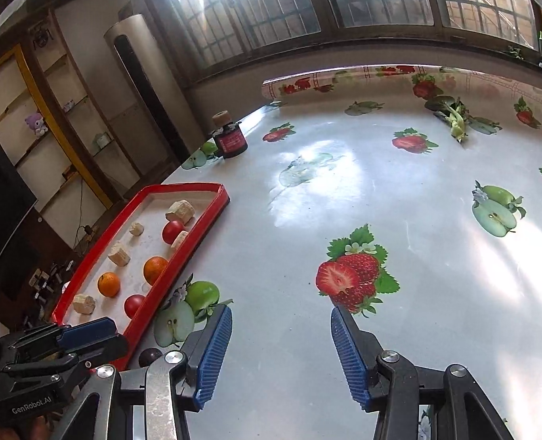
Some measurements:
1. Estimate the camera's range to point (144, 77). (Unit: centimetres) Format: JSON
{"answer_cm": 149.9}
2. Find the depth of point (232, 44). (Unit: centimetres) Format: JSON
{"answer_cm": 161.6}
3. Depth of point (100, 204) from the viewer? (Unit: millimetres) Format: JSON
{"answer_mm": 1816}
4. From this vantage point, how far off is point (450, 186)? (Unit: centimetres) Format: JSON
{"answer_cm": 23.6}
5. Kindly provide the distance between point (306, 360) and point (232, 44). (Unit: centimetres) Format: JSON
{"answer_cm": 216.1}
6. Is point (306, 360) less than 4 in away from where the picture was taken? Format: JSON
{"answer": false}
